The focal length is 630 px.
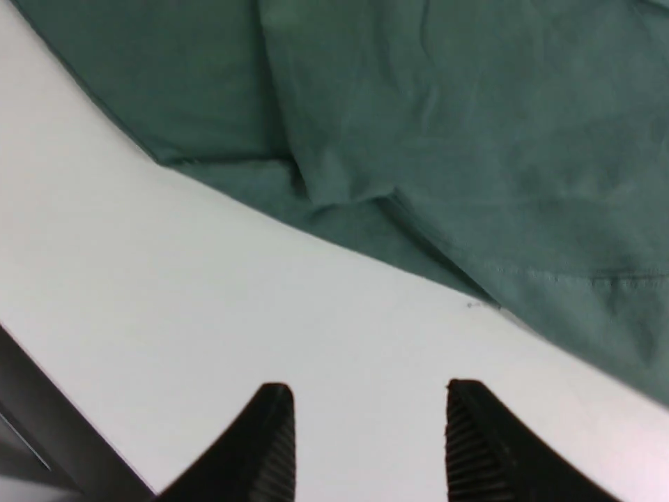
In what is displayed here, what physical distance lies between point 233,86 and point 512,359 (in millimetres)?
201

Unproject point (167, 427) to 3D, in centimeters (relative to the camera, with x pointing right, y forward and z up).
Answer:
(-8.4, 31.9, -8.9)

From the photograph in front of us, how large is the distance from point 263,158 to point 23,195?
5.00 inches

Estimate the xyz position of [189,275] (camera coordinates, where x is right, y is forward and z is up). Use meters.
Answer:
(-0.075, 0.327, -0.013)

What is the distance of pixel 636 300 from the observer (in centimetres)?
30.6

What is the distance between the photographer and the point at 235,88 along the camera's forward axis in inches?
13.26

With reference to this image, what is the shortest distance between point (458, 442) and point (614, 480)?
24.6cm

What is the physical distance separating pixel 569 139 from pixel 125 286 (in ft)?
0.786

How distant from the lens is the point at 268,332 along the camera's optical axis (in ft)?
1.055

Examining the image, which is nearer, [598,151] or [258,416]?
[258,416]

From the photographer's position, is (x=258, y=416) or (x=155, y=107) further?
(x=155, y=107)

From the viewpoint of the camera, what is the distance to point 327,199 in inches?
12.39

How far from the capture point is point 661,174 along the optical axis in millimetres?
317

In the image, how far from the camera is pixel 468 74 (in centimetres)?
33.0

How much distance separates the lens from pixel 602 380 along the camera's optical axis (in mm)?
310

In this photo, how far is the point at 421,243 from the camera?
1.052 feet

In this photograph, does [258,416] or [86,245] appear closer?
[258,416]

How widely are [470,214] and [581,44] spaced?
0.355ft

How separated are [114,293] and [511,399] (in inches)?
8.19

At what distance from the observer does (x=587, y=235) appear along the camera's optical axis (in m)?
0.314

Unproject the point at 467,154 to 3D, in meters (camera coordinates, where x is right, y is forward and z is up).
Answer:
(0.068, 0.323, 0.049)
